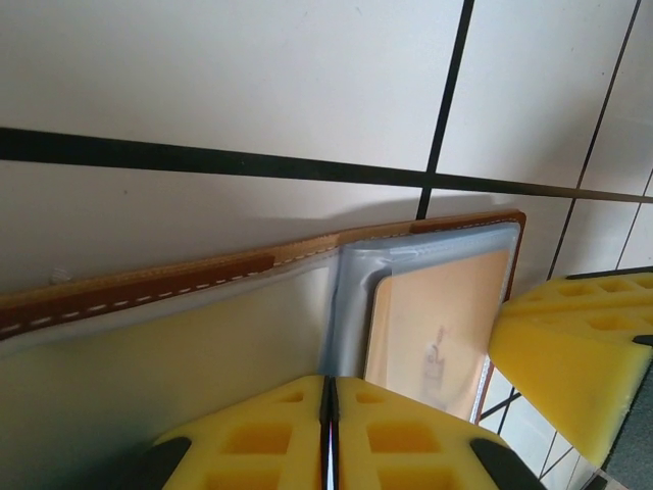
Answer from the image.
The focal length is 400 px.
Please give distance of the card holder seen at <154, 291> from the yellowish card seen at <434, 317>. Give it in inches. Close to 2.7 inches.
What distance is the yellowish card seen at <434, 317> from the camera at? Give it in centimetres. Estimated at 10.4 centimetres.
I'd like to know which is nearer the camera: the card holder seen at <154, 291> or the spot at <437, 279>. It's the card holder seen at <154, 291>.
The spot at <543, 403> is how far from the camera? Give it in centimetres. It's about 11.3 centimetres away.
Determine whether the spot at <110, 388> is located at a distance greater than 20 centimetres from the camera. no
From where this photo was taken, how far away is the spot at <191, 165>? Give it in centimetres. The depth is 6.4 centimetres.
